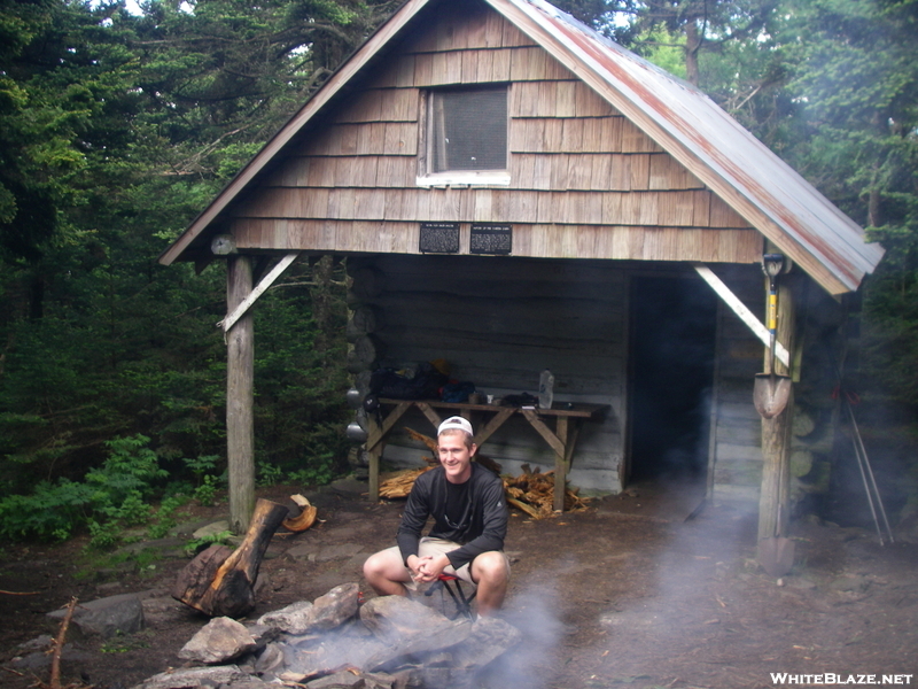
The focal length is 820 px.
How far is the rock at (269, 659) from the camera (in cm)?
443.8
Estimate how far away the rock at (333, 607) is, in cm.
477.7
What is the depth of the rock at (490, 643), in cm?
453.5
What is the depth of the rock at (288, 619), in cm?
476.6
